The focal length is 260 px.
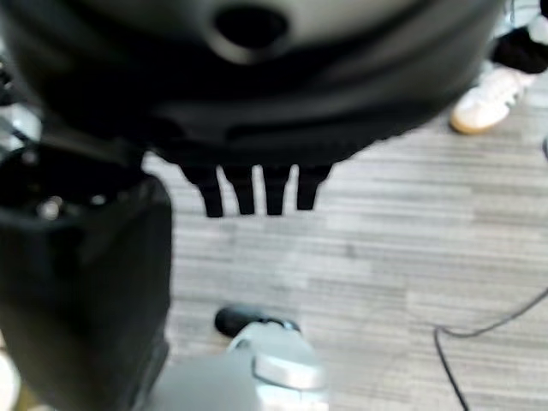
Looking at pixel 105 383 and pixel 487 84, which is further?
pixel 487 84

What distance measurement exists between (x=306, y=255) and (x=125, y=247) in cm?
51.8

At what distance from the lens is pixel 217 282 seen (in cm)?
56.7

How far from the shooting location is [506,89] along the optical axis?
55.5 centimetres

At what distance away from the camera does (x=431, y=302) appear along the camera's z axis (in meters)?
0.507

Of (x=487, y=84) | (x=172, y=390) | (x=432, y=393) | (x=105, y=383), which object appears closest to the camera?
(x=105, y=383)

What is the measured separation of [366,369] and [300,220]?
0.320 meters

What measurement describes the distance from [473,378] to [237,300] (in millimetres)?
465

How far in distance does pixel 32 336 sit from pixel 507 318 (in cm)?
67.9

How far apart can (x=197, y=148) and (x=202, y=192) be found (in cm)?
7.6

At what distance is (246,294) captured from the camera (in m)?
0.553

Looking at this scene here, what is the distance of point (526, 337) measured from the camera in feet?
1.549

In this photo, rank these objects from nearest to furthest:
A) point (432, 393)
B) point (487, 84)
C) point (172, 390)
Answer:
point (172, 390)
point (432, 393)
point (487, 84)

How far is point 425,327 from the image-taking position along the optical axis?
1.625 ft

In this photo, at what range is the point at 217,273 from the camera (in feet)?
1.877

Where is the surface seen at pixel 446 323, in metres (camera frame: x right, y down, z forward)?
(0.330, 0.216, 0.494)

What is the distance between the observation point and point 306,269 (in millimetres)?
555

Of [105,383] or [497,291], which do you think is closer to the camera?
[105,383]

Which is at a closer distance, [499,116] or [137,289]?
[137,289]

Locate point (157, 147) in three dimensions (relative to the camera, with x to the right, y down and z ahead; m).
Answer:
(-0.028, -0.015, 0.061)

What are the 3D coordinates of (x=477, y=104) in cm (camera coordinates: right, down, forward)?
(44.8, -23.8, 57.0)

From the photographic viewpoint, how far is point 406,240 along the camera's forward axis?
54.8 cm
